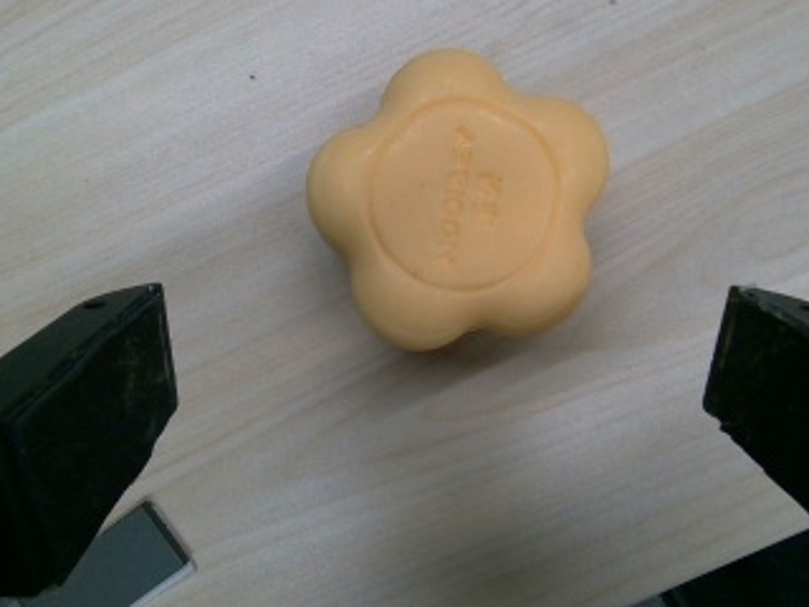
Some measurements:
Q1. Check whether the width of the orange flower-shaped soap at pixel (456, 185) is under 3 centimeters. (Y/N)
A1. N

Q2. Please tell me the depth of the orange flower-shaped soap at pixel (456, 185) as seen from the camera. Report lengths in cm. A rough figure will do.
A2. about 11 centimeters

